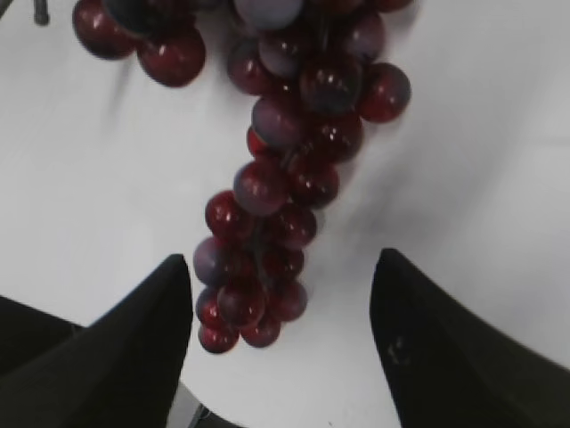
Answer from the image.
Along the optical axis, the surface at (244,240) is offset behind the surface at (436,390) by 0.068 m.
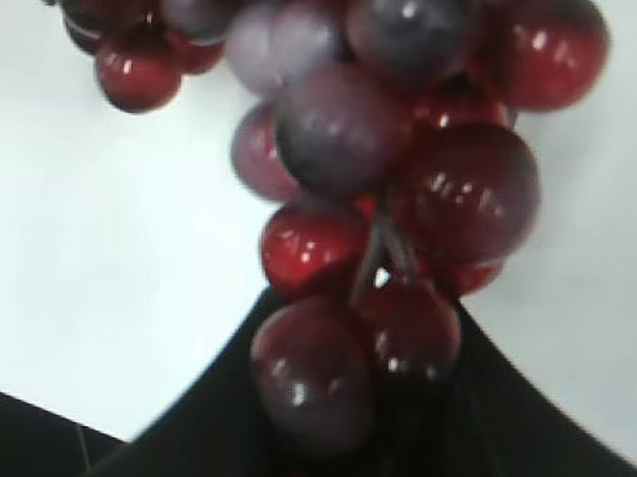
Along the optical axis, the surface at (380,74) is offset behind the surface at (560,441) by 0.023 m.
